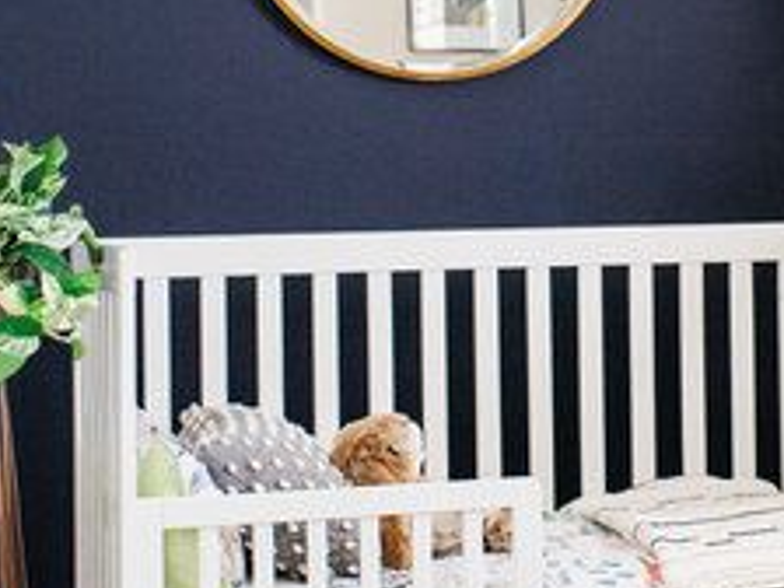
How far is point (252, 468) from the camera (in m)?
3.406
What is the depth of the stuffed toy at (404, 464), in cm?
342.6
